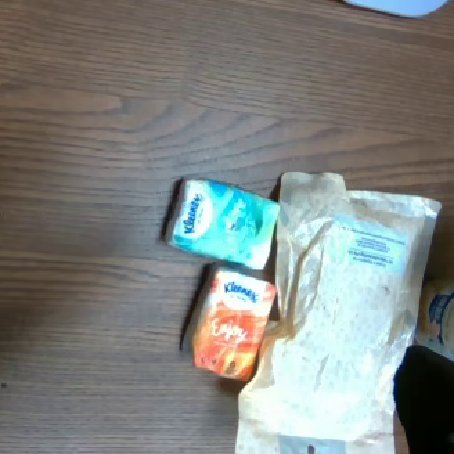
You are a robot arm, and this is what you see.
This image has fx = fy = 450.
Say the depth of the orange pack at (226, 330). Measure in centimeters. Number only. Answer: 33.2
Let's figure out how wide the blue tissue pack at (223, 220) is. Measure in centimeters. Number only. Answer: 5.3
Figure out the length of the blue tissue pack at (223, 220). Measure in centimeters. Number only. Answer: 7.6
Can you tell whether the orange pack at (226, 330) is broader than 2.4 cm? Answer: yes
